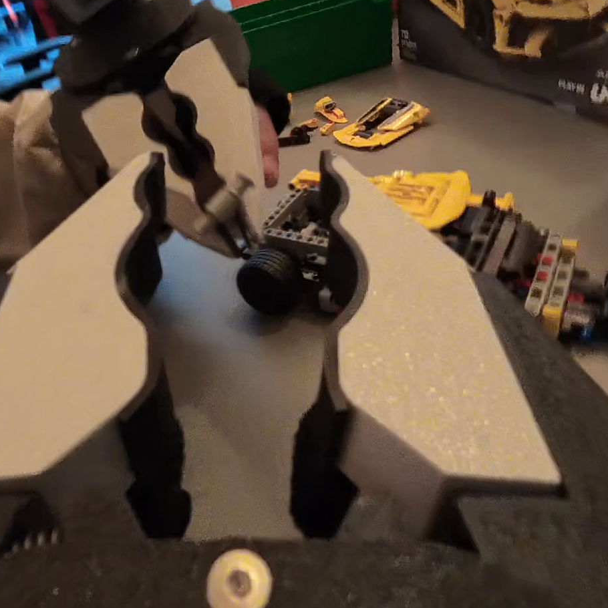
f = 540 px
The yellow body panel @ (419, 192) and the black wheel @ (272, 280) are 10.9 cm apart.
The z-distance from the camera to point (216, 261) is 44.4 cm.
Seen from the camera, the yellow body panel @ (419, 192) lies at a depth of 34.0 cm.
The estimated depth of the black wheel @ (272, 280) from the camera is 35.5 cm.
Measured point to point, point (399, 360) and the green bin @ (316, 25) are 71.6 cm apart.
